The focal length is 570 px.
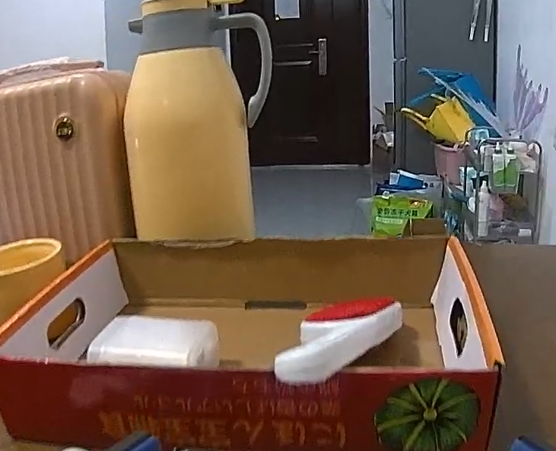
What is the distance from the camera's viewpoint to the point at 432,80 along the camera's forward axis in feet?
9.09

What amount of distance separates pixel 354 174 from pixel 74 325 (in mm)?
4249

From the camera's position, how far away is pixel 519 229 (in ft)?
6.72

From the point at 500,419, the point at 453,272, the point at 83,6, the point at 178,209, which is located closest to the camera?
the point at 500,419

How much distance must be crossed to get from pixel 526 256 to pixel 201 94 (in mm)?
414

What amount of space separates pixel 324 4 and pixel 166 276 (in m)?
4.35

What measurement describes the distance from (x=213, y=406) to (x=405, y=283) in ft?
0.82

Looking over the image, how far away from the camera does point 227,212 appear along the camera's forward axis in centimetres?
61.7

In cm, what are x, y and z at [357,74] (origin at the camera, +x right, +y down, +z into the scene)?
(62.8, -124.8, 451.1)

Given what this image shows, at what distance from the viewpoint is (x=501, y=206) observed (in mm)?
2013

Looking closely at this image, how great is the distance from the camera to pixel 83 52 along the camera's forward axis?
272.1 cm

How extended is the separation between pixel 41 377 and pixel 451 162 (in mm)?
2549

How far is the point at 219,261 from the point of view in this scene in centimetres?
52.3

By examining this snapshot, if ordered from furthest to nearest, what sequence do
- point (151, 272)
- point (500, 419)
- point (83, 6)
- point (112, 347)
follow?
point (83, 6), point (151, 272), point (112, 347), point (500, 419)

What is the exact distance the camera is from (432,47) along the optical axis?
2.87 m

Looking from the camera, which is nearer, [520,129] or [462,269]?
[462,269]

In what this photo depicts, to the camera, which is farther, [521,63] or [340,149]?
[340,149]

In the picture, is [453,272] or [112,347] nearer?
[112,347]

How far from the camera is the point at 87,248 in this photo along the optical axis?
0.63 meters

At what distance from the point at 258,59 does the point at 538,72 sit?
10.037ft

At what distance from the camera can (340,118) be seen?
464.0cm

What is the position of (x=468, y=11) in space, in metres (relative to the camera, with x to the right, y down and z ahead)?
(0.979, -1.180, 2.777)

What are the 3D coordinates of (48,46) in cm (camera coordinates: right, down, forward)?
(-122.3, -97.5, 273.9)
